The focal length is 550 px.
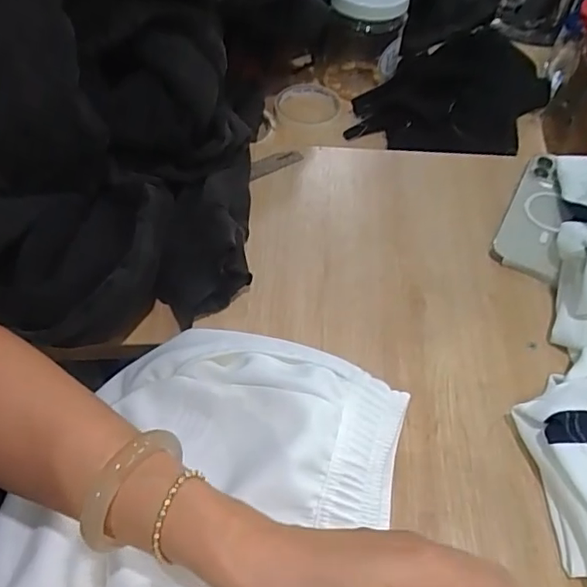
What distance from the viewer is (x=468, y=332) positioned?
468 millimetres

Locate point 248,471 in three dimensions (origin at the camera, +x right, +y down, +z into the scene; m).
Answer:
(-0.030, 0.117, 0.356)

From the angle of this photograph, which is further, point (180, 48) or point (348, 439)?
point (180, 48)

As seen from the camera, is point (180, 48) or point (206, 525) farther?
point (180, 48)

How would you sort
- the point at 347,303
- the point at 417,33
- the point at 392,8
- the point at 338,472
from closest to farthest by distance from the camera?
the point at 338,472 → the point at 347,303 → the point at 392,8 → the point at 417,33

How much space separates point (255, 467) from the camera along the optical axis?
13.97 inches

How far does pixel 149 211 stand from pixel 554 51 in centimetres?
60.5

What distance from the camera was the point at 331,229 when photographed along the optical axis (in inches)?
20.99

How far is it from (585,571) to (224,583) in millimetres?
247

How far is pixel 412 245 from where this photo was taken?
1.727 feet

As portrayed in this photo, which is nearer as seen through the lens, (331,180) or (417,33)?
(331,180)

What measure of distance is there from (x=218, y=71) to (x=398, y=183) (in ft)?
0.699

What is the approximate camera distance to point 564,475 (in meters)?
0.376

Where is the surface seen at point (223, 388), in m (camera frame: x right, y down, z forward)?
(-0.051, 0.069, 0.392)

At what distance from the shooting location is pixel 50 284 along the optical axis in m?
0.443

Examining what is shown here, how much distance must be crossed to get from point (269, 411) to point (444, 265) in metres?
0.235

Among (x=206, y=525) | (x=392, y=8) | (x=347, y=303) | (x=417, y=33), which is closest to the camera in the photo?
(x=206, y=525)

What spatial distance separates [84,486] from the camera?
273 mm

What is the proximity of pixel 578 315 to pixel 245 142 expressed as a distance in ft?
1.121

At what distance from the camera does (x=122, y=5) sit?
448 millimetres

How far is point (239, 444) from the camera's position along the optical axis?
0.367m

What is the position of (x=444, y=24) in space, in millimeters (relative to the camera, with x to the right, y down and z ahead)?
(222, -399, 840)

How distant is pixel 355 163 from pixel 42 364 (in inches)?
15.74
